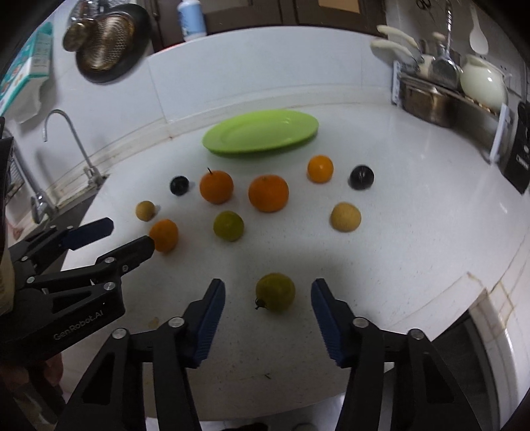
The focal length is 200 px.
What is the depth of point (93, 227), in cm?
13.6
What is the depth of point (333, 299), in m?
0.090
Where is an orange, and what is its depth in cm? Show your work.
Location: (267, 190)
Edges: (248, 193), (288, 193)
Size in pixels = 288 - 248 = 40 px
Real size ≈ 4.0 cm
Depth = focal length * real size / size in pixels = 200 * 4.0 / 40 = 20.0 cm
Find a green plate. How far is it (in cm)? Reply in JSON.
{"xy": [260, 130], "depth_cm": 37.0}
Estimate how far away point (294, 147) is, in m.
0.311
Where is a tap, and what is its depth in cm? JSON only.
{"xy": [96, 180], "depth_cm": 37.7}
